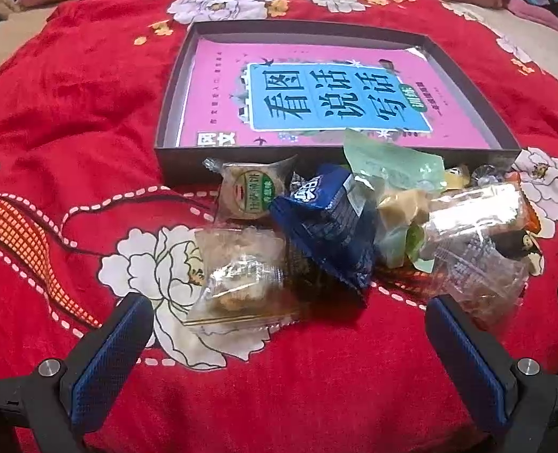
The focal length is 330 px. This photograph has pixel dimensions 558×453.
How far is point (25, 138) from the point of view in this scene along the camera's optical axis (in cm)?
24.3

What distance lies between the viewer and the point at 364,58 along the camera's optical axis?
0.343 m

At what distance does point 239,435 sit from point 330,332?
0.072m

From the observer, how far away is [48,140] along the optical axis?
0.820ft

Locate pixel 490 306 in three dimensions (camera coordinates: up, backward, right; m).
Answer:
(-0.048, -0.156, 0.119)

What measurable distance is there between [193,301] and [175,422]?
66 mm

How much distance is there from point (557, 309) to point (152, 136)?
1.117 feet

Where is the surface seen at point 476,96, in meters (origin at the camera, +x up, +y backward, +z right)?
(0.133, -0.282, 0.207)

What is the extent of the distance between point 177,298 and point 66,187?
0.116 metres

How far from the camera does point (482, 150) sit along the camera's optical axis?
22.3 centimetres

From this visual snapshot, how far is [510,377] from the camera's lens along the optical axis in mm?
61

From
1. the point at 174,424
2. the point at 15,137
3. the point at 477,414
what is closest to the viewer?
the point at 477,414

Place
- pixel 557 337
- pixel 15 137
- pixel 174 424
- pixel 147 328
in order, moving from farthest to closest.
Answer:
pixel 15 137
pixel 557 337
pixel 174 424
pixel 147 328

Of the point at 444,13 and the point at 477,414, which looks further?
the point at 444,13

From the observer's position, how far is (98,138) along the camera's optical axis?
24.7 cm

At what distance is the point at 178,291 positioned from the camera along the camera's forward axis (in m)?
0.172

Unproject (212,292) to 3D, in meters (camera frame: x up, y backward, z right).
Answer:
(-0.033, -0.162, -0.034)

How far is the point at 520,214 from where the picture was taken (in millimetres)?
167

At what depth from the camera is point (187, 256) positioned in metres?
0.186

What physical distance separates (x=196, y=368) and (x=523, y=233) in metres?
0.221

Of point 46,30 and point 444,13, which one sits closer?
point 46,30

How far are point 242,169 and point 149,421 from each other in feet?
0.491

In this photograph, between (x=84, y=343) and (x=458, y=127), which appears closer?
(x=84, y=343)
